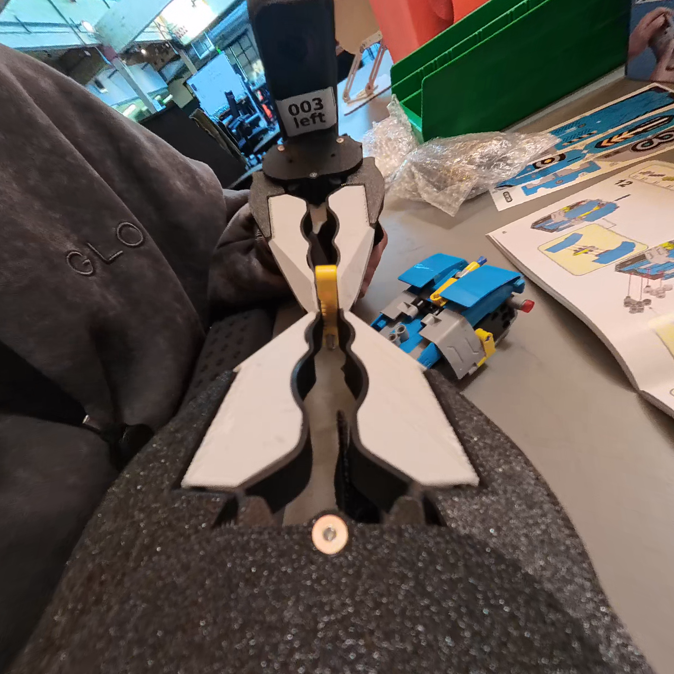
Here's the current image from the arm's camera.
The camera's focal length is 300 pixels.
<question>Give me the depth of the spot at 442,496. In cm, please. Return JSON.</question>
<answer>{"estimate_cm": 6.1}</answer>
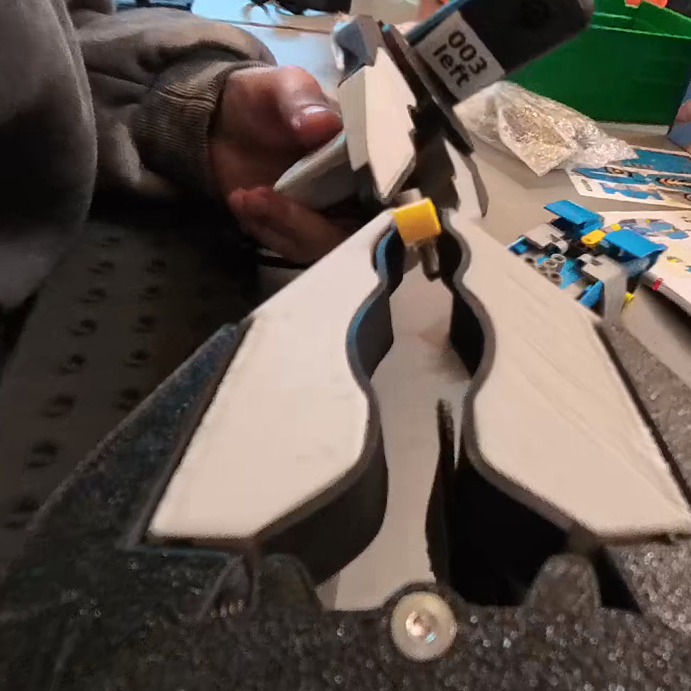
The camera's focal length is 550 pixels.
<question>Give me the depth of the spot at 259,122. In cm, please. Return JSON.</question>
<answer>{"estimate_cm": 26.5}</answer>
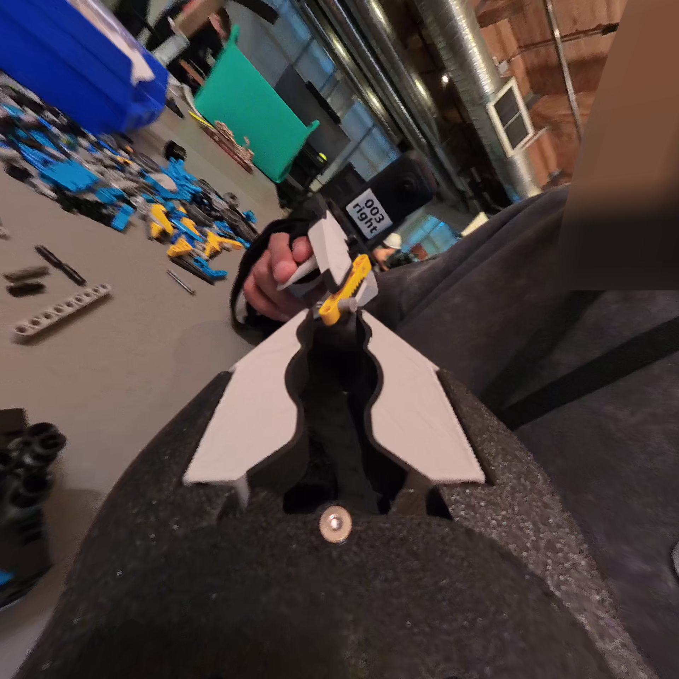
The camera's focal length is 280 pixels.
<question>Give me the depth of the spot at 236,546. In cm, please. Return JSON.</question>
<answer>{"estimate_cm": 4.9}</answer>
